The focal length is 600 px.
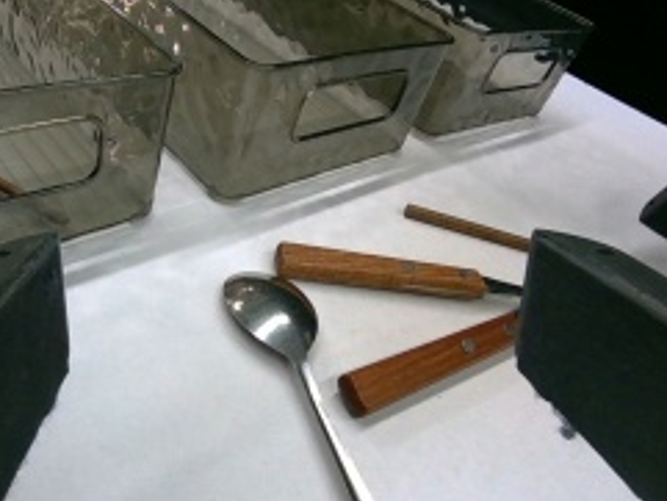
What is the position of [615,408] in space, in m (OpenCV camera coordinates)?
(0.037, 0.021, 0.087)

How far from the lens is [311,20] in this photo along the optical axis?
0.420 m

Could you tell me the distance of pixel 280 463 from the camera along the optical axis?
8.00 inches

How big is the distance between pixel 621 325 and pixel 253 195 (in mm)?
241

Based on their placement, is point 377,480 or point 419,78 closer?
point 377,480

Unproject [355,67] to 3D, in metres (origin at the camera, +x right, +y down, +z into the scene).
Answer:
(0.010, -0.089, 0.293)

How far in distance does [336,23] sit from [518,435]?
0.926 ft

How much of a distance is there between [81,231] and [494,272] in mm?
206

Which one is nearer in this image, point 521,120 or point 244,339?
point 244,339

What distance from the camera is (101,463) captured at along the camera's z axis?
18.1 centimetres

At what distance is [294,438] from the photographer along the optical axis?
0.212m

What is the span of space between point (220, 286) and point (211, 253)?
20mm

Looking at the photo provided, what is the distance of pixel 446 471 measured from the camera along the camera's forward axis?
8.81 inches

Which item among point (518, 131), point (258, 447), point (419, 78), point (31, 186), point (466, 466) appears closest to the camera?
point (258, 447)

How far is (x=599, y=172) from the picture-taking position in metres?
0.459

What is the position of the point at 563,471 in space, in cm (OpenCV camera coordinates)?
(8.4, 8.2, 24.2)

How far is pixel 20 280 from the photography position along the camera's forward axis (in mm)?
75

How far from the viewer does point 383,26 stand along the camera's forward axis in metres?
0.377

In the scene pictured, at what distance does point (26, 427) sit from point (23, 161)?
0.229m

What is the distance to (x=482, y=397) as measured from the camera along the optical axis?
257 millimetres

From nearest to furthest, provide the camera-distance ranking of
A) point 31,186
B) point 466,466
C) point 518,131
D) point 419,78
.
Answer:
point 466,466 → point 31,186 → point 419,78 → point 518,131

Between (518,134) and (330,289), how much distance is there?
0.260 metres

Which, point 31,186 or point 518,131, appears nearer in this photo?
point 31,186
